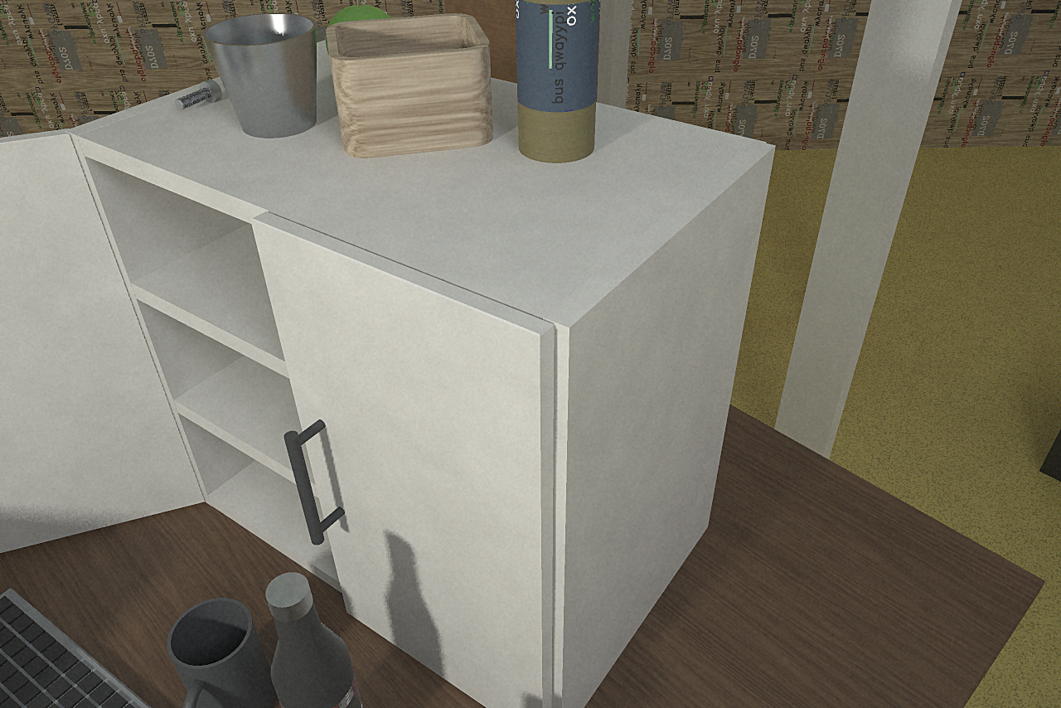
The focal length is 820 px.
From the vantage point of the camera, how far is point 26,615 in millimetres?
821

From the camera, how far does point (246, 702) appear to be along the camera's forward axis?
720 millimetres

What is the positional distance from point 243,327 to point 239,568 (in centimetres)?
31.4

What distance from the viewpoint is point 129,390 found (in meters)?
0.842

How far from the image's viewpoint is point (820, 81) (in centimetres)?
303.1

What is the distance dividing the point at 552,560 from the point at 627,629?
0.798 ft

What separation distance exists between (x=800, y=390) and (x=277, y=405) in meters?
1.119

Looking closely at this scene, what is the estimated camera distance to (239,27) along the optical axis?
26.71 inches

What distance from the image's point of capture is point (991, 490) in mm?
1777

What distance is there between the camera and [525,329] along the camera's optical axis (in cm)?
45.7

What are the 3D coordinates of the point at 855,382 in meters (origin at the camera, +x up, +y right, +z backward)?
(-0.072, 0.816, -2.071)

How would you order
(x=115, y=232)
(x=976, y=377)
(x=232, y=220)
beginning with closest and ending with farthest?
(x=115, y=232), (x=232, y=220), (x=976, y=377)

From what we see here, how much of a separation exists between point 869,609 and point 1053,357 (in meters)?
1.674

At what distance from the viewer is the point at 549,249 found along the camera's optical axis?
0.526 m

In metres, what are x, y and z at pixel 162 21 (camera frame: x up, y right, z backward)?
(1.160, -1.284, -2.877)

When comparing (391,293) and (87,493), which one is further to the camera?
(87,493)

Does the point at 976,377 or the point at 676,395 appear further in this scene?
the point at 976,377
